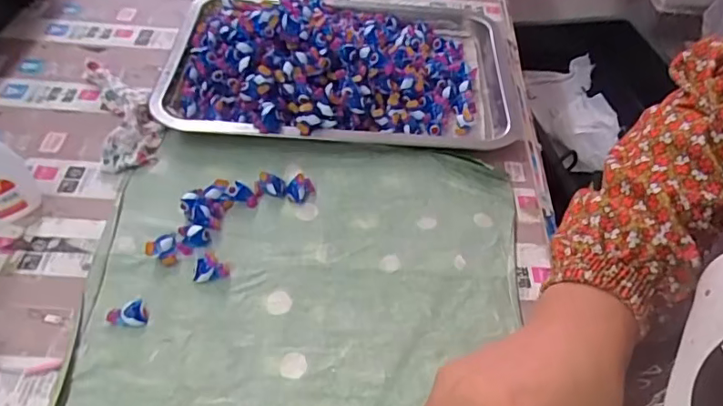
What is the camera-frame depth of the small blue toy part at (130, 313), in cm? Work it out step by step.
Opposite edges: (106, 316), (148, 316)
Real span parallel to the image plane ≈ 2.7 cm
Span in pixels = 148 - 106 = 42 px
Focal length ≈ 540 px
Depth = focal length · real span / span in pixels = 540 · 2.7 / 42 = 34.7 cm
